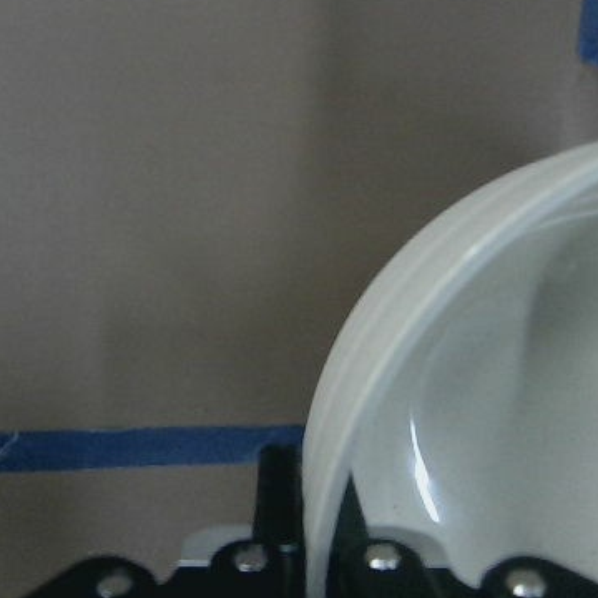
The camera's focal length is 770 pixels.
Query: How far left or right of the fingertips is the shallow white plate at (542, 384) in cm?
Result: right: 6.6
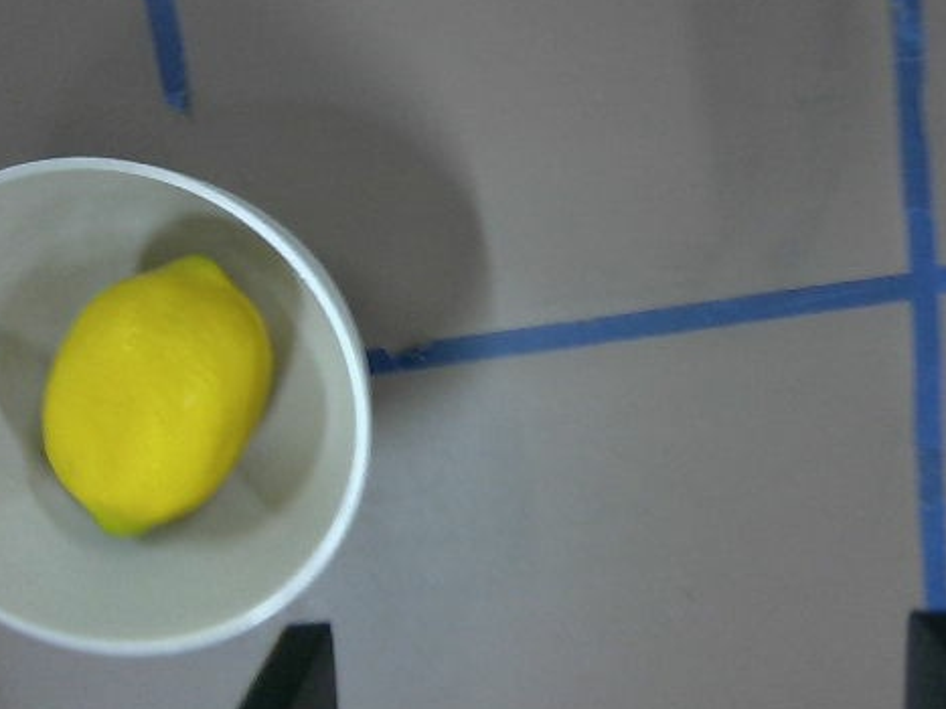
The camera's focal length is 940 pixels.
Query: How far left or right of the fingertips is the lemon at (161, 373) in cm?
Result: left: 12.4
